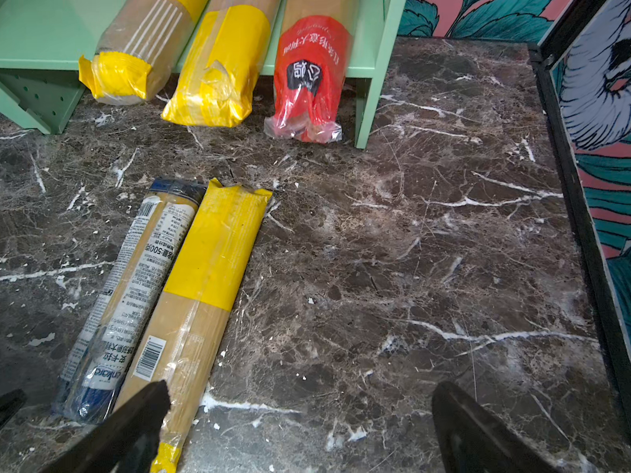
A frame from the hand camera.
- What about the white printed label at pixel (x=124, y=329), within 60 cm of the jaw tips? Answer yes or no.
= yes
- can u tell if the yellow-ended pack at pixel (x=211, y=101) is left or right of gripper
= left
- how far is the hand from the red-ended spaghetti pack at pixel (x=319, y=22) at the finger tips
Use centimetres. Just the number.
= 28.1
- How much do I need to move up or down, in my own frame, to center the gripper on the yellow-ended pack at pixel (x=211, y=101)? Use centimetres.
= up: 8.8
- Advance the TCP 10 cm along its approach direction: would it remain short of the yellow-ended pack at pixel (x=211, y=101)? Answer yes or no.
= yes
